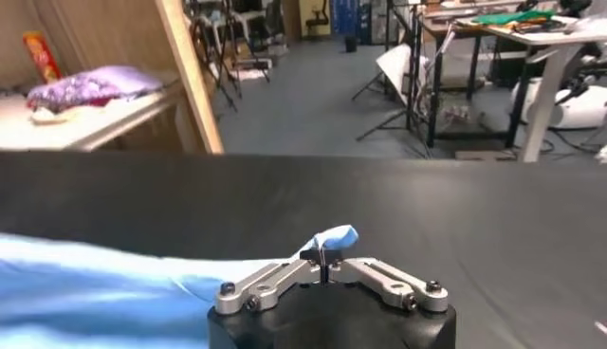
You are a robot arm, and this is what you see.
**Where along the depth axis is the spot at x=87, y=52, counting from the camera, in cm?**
133.4 centimetres.

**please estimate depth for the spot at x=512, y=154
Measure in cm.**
193.5 centimetres.

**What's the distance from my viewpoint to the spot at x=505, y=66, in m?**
3.133 metres.

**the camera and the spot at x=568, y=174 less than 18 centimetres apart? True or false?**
False.

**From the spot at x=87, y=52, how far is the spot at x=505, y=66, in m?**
3.515 metres.

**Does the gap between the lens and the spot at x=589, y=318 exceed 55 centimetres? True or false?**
False.

